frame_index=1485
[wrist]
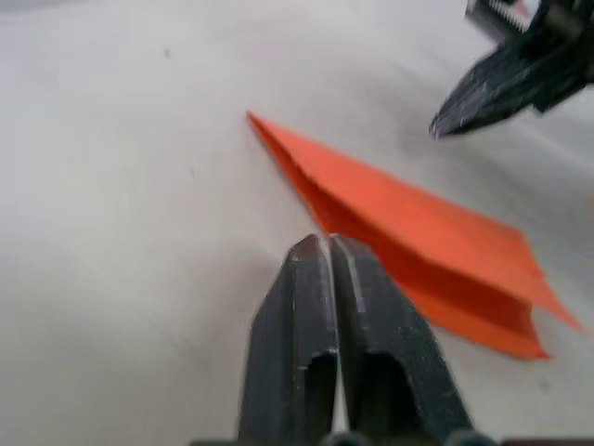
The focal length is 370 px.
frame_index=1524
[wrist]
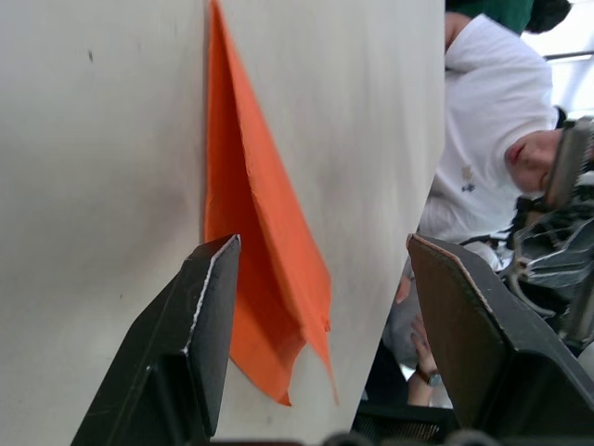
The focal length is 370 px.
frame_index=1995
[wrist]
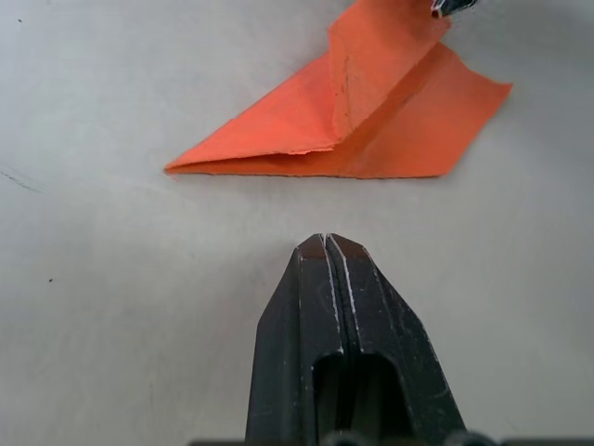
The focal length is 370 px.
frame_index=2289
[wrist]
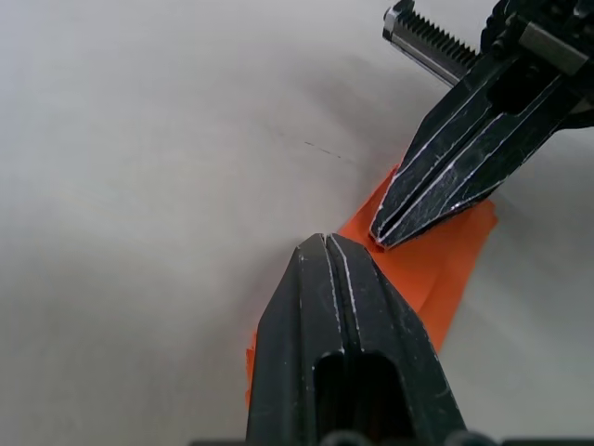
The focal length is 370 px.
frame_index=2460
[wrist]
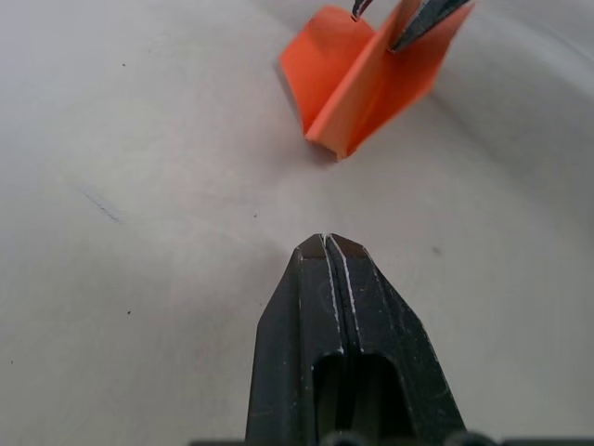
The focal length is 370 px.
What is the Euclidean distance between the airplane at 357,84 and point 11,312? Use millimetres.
Approx. 135 millimetres
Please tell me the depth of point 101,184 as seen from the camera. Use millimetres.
Approx. 118 millimetres
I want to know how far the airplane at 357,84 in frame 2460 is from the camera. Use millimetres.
Approx. 144 millimetres
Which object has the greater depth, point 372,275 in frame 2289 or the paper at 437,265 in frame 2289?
The paper at 437,265 in frame 2289
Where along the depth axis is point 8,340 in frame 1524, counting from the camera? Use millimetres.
Approx. 75 millimetres
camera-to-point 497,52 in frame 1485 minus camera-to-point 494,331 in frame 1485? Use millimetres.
Approx. 65 millimetres
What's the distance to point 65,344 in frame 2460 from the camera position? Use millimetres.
Approx. 93 millimetres
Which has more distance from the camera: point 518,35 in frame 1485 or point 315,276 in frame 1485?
Point 518,35 in frame 1485
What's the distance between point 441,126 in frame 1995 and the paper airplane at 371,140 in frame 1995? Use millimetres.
Approx. 32 millimetres
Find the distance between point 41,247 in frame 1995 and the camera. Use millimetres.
Approx. 91 millimetres
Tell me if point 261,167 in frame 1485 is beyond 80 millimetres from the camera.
Yep
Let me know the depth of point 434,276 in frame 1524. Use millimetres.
Approx. 84 millimetres
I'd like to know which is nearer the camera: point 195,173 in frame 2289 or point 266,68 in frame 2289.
Point 195,173 in frame 2289
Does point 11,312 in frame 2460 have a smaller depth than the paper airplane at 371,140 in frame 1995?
Yep
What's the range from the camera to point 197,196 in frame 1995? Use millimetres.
Approx. 106 millimetres
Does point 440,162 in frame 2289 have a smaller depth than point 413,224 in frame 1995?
Yep
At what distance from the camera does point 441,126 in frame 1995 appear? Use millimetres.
Approx. 136 millimetres
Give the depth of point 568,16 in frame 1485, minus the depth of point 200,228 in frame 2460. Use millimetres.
46 millimetres
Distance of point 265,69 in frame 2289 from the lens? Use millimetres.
Approx. 143 millimetres
